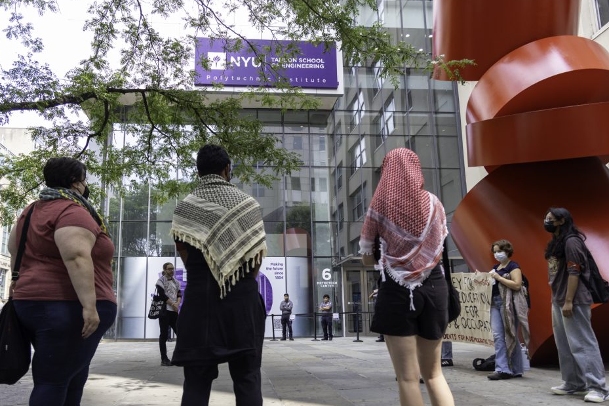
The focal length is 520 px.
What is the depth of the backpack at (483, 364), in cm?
723.4
